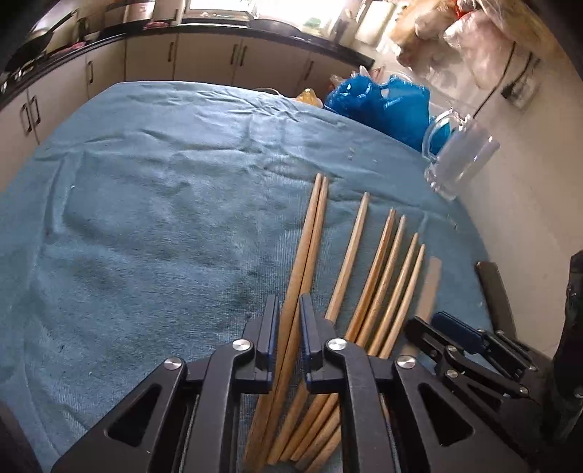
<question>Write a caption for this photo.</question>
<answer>A black robotic gripper reaches over wooden sticks lying on a blue cloth in a kitchen.</answer>
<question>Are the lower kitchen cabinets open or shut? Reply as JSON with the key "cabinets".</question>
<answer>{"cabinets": "shut"}</answer>
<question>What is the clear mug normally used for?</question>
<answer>Holding drinks</answer>
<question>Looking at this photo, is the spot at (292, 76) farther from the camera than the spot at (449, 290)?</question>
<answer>yes</answer>
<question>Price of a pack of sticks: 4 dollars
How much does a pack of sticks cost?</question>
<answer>4 dollars</answer>
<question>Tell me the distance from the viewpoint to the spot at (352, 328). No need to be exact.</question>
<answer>approximately 0.14 m</answer>
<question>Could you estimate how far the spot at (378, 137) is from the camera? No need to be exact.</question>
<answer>approximately 0.35 m</answer>
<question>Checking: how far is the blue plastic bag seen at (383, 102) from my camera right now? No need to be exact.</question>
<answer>approximately 0.48 m</answer>
